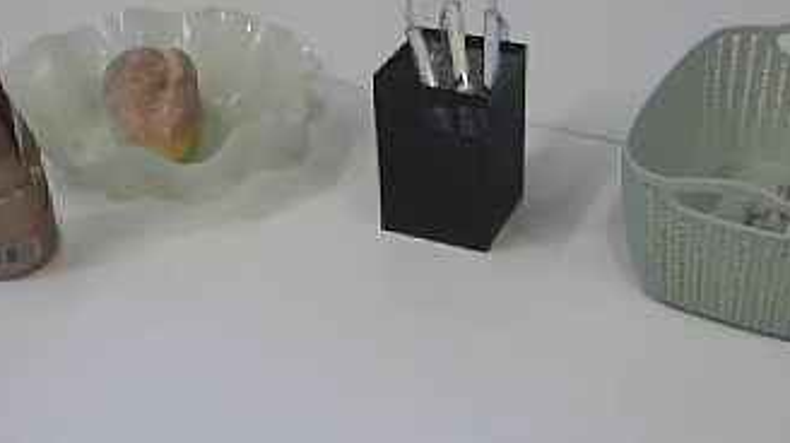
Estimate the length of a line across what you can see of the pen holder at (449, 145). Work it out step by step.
True size ≈ 9.0 cm
Edge pixels: (379, 145), (523, 145)
Size in the image = 523 − 379 = 144 px
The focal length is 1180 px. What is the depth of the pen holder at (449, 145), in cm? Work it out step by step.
Distance = focal length × true size ÷ size in the image = 1180 × 9.0 ÷ 144 = 73.8 cm
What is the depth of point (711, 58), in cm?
75.4
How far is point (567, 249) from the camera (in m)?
0.720
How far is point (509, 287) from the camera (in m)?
0.689
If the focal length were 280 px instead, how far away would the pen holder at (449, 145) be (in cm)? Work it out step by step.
Distance = focal length × true size ÷ size in the image = 280 × 9.0 ÷ 144 = 17.5 cm
